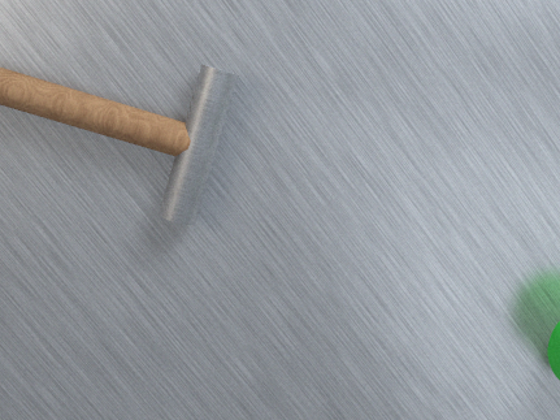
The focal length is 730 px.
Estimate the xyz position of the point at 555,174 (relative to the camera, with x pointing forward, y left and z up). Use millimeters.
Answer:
(534, -207, 26)

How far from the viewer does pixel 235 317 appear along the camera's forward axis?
0.553 m

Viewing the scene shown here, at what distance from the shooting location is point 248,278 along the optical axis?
1.796 feet

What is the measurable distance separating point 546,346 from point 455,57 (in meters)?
0.235

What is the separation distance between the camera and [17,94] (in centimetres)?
49.5

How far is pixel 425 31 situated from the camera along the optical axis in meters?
0.514

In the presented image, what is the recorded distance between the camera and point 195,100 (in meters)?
0.500

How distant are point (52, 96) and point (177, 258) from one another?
14.4 cm

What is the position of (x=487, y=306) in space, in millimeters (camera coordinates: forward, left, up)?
(553, -160, -74)

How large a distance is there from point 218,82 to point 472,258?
230 millimetres

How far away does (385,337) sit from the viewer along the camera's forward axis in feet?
1.828

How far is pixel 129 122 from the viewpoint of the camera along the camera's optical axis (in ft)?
1.638

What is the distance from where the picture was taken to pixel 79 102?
0.498 m

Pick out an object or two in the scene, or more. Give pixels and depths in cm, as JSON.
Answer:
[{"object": "hammer", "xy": [100, 116], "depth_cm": 49.8}]
